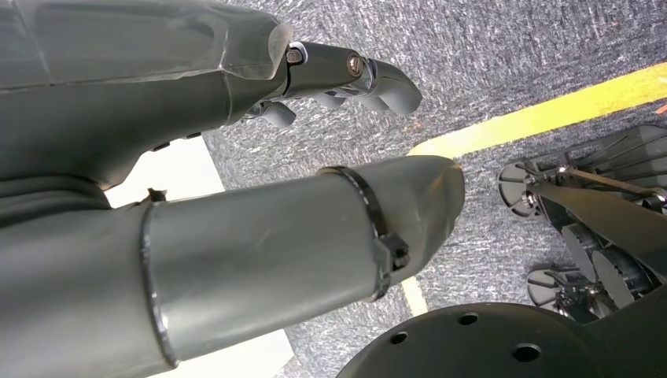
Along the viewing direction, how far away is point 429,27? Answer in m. 0.489
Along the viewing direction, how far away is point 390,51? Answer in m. 0.535
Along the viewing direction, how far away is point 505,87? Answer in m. 0.463
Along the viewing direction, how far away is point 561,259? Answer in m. 0.499
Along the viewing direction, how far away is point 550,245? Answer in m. 0.500
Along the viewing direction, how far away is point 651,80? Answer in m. 0.376
